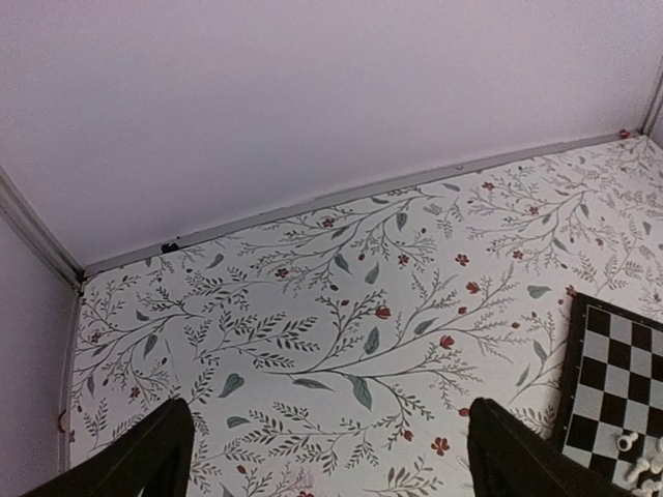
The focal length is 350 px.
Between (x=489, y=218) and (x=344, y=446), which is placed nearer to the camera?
(x=344, y=446)

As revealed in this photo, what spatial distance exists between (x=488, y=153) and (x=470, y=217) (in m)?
0.17

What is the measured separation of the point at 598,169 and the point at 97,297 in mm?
811

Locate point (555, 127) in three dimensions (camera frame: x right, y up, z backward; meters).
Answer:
(0.409, 0.208, -0.523)

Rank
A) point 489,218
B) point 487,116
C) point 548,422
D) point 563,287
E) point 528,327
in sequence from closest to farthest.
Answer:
1. point 548,422
2. point 528,327
3. point 563,287
4. point 489,218
5. point 487,116

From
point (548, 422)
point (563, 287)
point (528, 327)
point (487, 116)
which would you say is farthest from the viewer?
point (487, 116)

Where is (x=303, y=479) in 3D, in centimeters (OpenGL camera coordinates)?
(-2.2, -20.8, -26.3)

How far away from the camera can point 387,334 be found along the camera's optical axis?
1.141 feet

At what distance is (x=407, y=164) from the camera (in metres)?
0.51

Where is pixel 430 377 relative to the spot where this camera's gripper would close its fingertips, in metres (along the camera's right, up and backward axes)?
(0.097, -0.076, -0.219)

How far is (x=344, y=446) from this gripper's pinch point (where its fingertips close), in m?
0.23

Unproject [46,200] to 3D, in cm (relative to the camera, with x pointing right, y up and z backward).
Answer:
(-38.2, 5.9, -37.1)

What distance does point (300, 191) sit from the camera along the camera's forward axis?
493 mm

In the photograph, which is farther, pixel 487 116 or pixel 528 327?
pixel 487 116

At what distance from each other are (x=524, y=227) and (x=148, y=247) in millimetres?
520

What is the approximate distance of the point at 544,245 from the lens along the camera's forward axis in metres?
0.39

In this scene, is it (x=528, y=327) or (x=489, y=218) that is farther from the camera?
(x=489, y=218)

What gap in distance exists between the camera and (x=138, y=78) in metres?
0.31

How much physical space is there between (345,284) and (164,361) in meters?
0.22

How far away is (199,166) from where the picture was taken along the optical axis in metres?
0.42

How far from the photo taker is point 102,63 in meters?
0.28

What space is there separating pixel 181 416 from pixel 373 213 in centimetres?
39.2

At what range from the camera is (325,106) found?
1.326 ft

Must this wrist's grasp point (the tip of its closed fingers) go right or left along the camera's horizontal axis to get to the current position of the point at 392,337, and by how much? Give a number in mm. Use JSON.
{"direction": "right", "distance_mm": 64}

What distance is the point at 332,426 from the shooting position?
0.29 m

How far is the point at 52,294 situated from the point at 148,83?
0.35 m

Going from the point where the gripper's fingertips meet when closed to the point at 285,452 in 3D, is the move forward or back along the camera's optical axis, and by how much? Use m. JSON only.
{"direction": "forward", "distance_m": 0.187}
